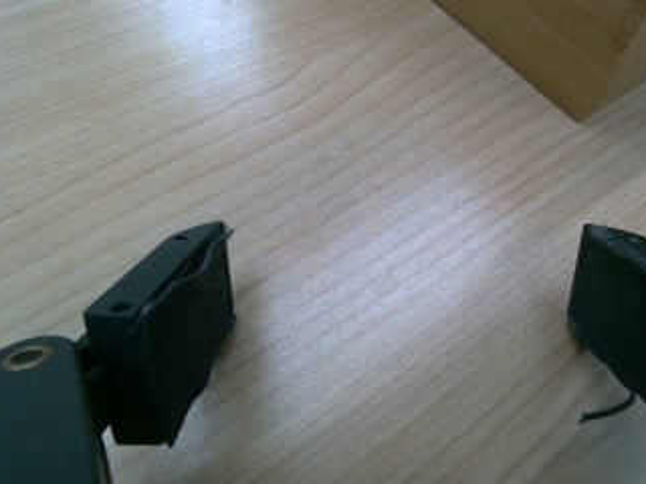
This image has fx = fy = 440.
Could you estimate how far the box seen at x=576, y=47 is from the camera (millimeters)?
About 109 mm

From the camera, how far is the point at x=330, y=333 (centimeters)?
About 9.9 cm

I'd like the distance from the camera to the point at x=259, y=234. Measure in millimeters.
About 112 mm

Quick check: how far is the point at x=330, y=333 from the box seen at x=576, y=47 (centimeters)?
About 9.7 cm

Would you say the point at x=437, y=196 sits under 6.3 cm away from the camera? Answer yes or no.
No

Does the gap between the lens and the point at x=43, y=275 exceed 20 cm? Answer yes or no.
No

